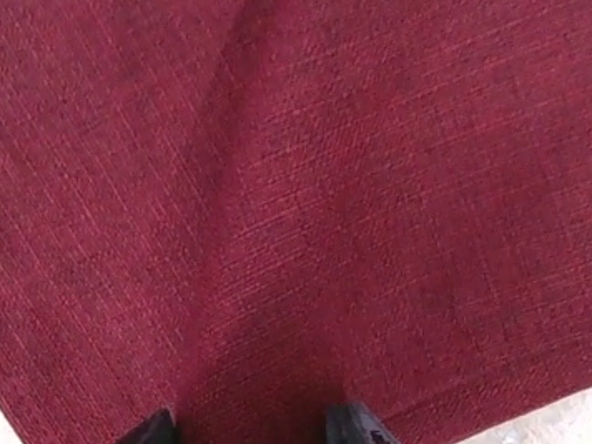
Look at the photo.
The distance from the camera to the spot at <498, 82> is 15.2 centimetres.
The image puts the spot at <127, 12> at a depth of 15.4 centimetres.
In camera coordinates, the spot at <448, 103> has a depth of 15.3 centimetres.
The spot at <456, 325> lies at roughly 16.1 centimetres from the camera.
